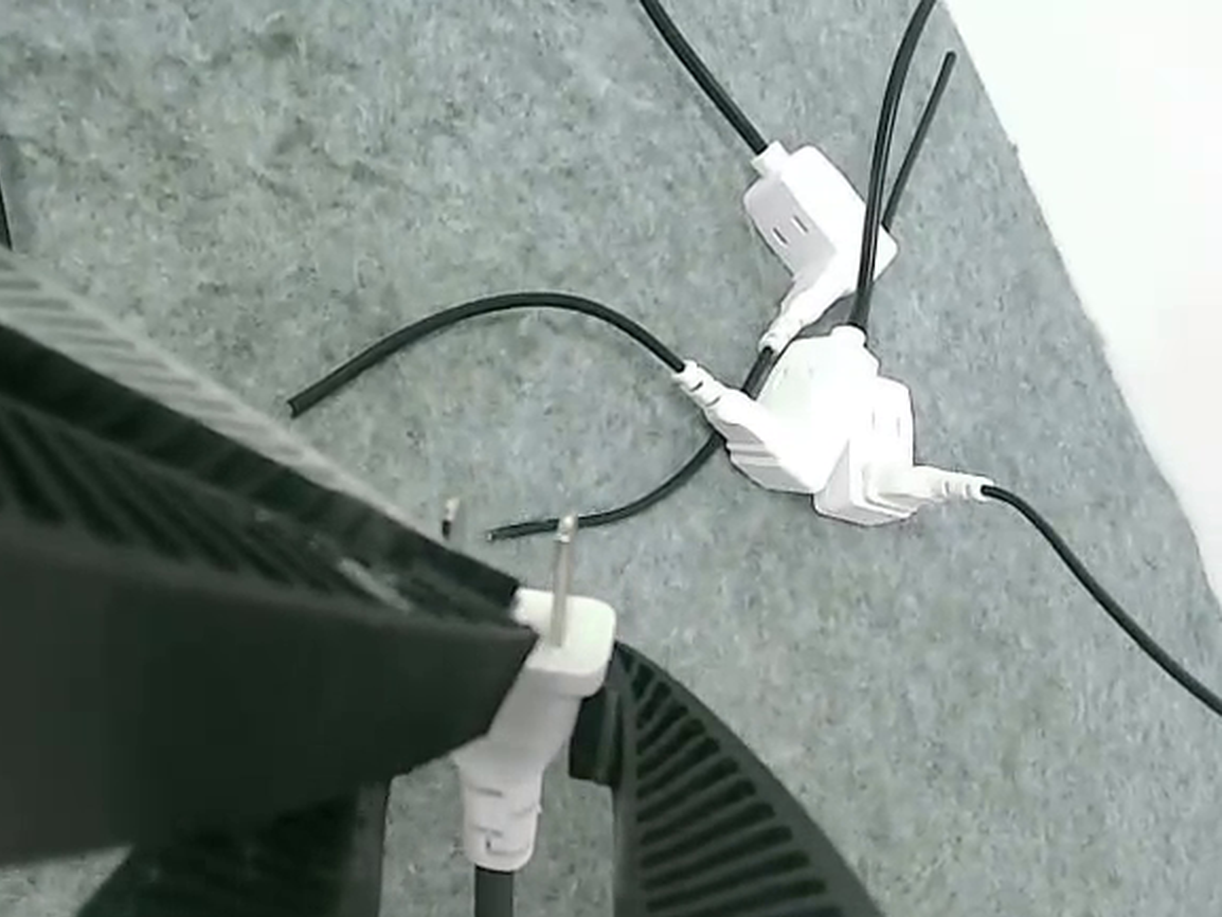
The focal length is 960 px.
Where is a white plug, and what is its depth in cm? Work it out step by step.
Location: (805, 210)
Opposite edges: (798, 150), (818, 319)
Span in pixels = sqrt((818 - 798)^2 + (319 - 150)^2) = 170 px
True span ≈ 5.7 cm
Depth = focal length * true span / span in pixels = 960 * 5.7 / 170 = 32.2 cm
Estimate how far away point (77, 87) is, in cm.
24.6
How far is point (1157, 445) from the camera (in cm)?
44.1
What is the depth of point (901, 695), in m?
0.341
